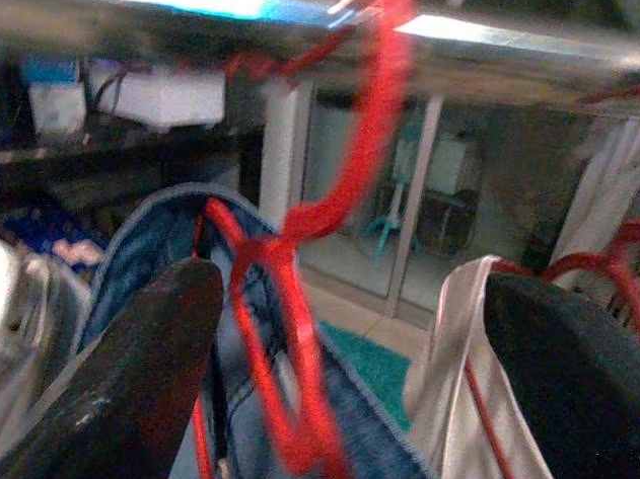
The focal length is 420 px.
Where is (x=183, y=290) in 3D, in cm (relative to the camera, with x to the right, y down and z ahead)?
(-2.7, 1.0, 8.0)

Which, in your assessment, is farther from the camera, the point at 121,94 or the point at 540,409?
the point at 121,94

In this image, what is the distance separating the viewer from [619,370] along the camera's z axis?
6.2 centimetres

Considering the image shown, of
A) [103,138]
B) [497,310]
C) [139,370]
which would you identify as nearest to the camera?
[139,370]

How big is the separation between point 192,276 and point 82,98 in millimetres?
966

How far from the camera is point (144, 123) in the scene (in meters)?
0.93

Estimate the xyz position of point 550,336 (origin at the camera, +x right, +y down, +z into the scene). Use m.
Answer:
(0.043, 0.018, 0.076)

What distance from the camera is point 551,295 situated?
0.267 ft

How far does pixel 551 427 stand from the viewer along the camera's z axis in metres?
0.07

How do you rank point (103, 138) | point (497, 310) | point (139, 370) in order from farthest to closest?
point (103, 138) > point (497, 310) > point (139, 370)

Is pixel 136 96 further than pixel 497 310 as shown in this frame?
Yes

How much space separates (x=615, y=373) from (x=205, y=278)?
3.04 inches

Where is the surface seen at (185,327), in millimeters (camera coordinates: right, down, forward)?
(-25, 17, 77)

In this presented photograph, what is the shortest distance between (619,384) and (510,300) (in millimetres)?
30

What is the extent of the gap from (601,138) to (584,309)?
1.15 m

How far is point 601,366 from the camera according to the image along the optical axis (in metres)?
0.06

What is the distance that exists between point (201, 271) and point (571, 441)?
7.8 cm

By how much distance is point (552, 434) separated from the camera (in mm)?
74

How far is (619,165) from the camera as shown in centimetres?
96.9

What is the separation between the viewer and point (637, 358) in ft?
0.20

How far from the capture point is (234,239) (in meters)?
0.17

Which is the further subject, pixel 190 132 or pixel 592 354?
pixel 190 132
